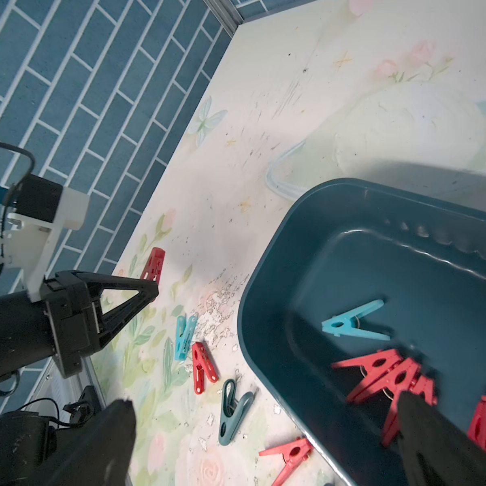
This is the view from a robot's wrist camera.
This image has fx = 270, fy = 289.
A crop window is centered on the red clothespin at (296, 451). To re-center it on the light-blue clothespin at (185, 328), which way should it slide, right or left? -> left
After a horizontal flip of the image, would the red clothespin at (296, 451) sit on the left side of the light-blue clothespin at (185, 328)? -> yes
